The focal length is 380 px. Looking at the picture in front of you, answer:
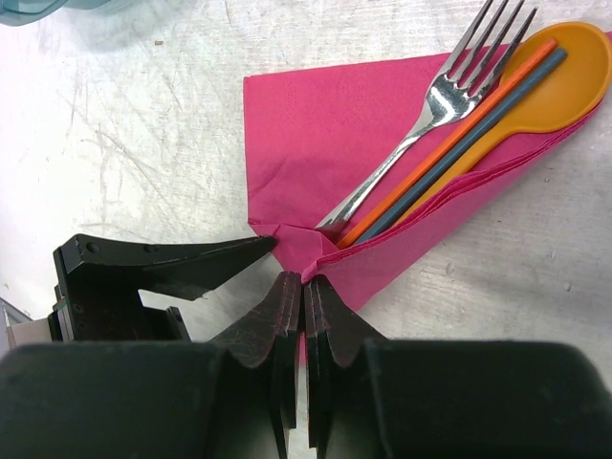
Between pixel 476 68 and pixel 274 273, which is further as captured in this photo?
pixel 274 273

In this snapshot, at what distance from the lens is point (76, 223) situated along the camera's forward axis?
420 millimetres

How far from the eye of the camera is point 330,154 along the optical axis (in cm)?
23.2

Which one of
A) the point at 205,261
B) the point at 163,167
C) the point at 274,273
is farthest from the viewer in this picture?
the point at 163,167

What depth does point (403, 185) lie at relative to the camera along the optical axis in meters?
0.202

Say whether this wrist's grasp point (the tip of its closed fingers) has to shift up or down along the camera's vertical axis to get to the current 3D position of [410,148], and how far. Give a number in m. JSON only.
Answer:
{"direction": "up", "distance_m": 0.062}

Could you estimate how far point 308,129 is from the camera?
0.238 metres

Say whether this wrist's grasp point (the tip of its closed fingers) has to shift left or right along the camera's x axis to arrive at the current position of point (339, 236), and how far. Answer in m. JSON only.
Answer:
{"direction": "right", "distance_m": 0.025}

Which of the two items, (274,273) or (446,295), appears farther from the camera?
(274,273)

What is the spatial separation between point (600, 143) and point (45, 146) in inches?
20.30

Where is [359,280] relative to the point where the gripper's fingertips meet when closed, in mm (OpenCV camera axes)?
(31, 8, 45)

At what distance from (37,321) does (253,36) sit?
21.2 cm

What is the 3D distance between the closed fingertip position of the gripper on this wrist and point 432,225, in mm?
82

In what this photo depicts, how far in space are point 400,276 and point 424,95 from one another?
10.1 centimetres

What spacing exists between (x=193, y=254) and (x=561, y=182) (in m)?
0.198

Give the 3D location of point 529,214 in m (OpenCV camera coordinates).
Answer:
(0.108, -0.007, 0.179)

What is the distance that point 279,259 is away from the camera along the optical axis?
26.4 centimetres

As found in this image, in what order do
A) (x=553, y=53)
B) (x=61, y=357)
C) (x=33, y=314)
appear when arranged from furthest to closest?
(x=33, y=314)
(x=553, y=53)
(x=61, y=357)

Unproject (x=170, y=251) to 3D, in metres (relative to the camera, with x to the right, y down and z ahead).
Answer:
(-0.080, 0.014, 0.226)

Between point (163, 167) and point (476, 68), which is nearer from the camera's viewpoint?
point (476, 68)

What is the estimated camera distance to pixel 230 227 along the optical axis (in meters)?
0.289

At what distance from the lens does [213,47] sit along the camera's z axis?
0.274 m

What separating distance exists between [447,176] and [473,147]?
0.018m

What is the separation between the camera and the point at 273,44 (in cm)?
24.6

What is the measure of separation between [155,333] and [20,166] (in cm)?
38.7

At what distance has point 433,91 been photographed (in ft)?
0.630

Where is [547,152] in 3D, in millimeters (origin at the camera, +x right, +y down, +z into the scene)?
(111, -35, 171)
